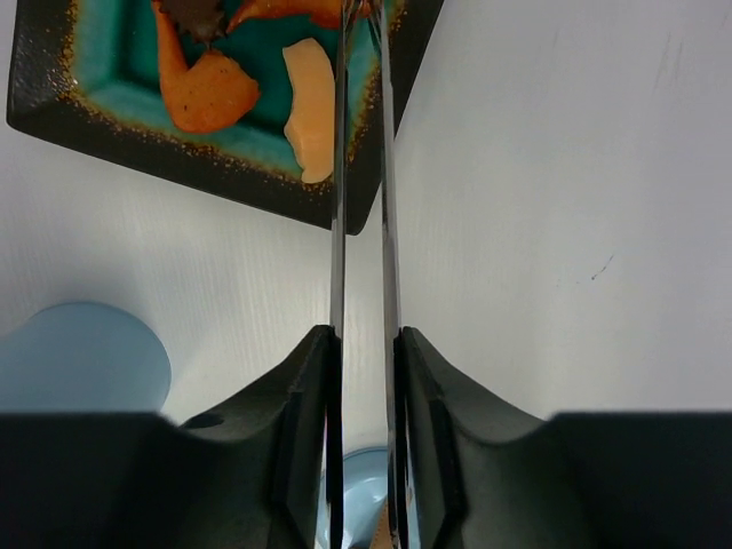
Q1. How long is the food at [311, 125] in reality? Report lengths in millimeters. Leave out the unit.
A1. 79

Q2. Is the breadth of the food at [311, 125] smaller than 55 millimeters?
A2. yes

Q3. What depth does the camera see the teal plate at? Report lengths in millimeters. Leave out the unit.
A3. 246

